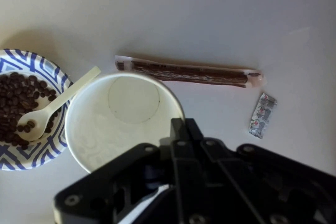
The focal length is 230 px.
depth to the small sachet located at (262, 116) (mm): 398
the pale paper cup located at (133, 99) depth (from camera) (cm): 22.8
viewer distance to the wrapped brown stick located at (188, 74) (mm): 355
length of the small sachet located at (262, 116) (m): 0.075
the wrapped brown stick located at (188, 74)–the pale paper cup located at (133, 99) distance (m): 0.158
